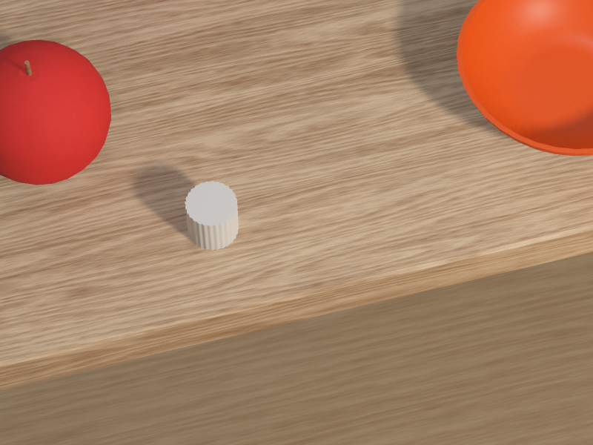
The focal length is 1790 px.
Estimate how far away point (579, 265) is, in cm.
168.4
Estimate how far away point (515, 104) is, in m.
1.004
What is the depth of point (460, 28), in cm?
103.6
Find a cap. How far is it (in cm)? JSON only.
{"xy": [212, 215], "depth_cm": 94.2}
